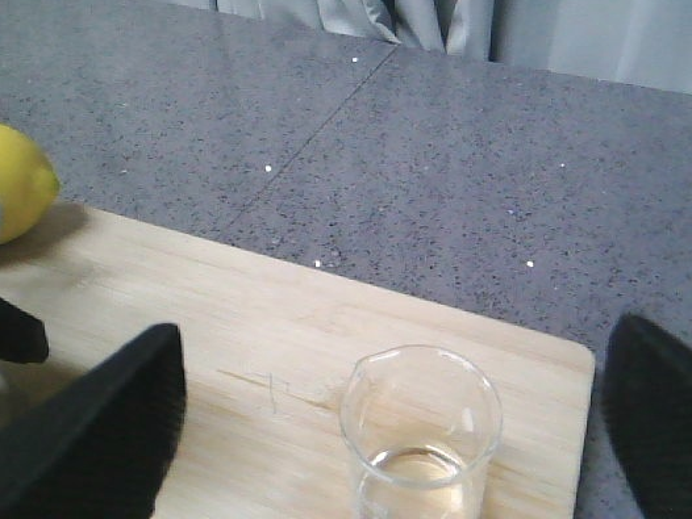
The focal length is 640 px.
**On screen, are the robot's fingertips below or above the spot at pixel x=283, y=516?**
In the image, the robot's fingertips are above the spot at pixel x=283, y=516.

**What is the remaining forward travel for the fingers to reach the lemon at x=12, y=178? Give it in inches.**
The lemon at x=12, y=178: 7.8 inches.

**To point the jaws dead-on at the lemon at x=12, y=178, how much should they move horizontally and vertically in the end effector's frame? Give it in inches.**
It's 7.3 inches left and 1.3 inches down in the gripper's frame.

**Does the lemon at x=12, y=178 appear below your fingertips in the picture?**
No.

